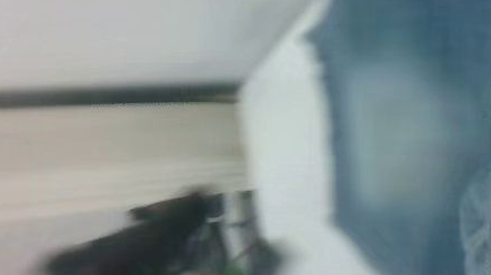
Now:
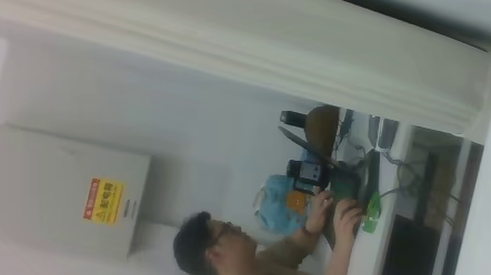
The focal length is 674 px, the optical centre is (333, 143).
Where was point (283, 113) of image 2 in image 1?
[128, 214]
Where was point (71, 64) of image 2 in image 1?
out of view
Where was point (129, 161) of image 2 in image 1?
out of view
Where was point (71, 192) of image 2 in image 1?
out of view
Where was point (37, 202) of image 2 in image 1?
out of view
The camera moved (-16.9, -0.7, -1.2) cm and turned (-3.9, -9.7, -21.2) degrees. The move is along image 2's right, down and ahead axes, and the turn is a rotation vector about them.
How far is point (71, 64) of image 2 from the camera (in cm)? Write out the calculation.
In image 1: out of view, so can't triangulate
Depth by eye ≈ 292.7 cm
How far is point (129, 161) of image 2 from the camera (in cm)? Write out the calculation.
In image 1: out of view, so can't triangulate
Depth by eye ≈ 293.0 cm
